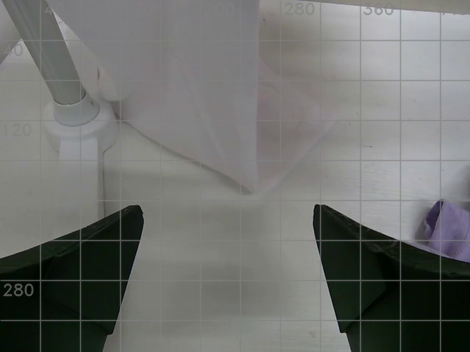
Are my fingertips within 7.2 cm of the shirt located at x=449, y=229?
No.
